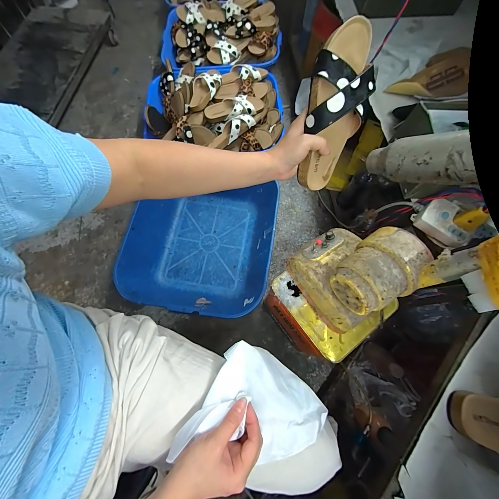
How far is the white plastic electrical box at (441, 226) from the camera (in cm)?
46.3
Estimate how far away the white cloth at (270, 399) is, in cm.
34.1
